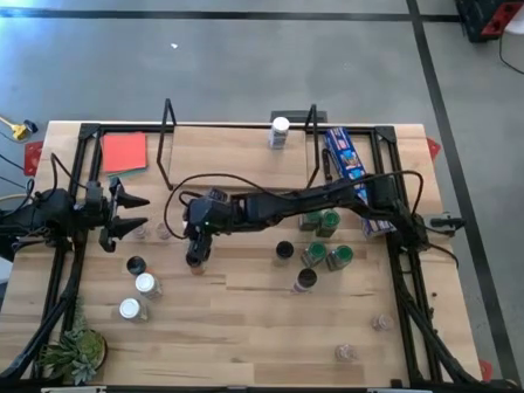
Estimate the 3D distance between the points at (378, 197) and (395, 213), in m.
0.051
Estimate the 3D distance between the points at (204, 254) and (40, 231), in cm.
38.0
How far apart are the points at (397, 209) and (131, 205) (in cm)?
58.8
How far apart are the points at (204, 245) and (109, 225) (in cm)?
22.0
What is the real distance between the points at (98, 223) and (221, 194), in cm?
29.9
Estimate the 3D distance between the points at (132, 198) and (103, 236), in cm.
12.2
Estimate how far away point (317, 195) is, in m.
0.722
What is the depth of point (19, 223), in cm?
85.4
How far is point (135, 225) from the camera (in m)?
0.854
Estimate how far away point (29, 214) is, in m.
0.860
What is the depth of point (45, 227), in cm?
83.4
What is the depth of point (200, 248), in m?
0.870
